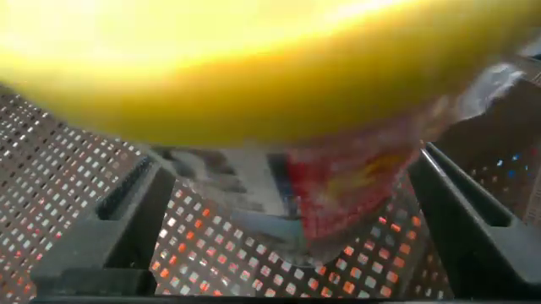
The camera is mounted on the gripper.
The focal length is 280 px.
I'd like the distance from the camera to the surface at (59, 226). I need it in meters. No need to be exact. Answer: I'd estimate 0.26 m.
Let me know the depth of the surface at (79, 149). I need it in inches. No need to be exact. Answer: Close to 12 in.
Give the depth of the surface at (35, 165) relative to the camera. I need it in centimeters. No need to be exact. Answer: The camera is 30 cm from the surface at (35, 165).
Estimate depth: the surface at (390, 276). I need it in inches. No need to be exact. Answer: Depth: 8 in.
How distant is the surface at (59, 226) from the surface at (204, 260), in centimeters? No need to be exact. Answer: Just about 15 cm.
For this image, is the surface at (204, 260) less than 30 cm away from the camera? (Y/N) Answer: Y
